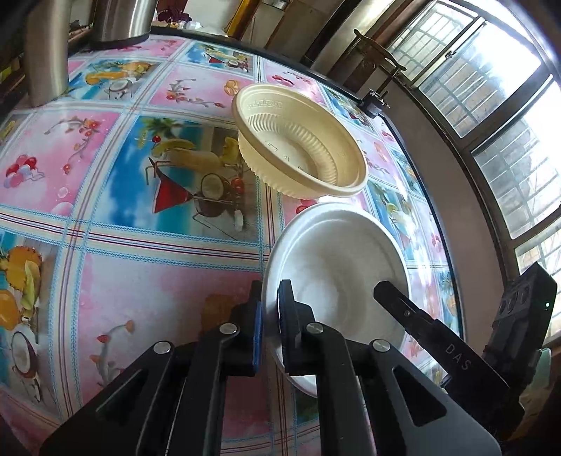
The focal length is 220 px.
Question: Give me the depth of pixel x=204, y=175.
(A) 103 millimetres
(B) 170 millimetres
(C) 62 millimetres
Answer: B

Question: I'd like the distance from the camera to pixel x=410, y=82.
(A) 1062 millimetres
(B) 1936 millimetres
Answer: A

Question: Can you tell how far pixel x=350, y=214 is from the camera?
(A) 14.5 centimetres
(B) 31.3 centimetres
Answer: A

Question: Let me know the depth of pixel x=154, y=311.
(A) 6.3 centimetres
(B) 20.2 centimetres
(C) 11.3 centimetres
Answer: C

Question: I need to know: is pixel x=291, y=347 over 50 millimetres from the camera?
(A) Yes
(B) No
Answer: A

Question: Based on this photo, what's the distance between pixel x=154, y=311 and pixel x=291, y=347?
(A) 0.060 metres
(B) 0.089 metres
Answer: B

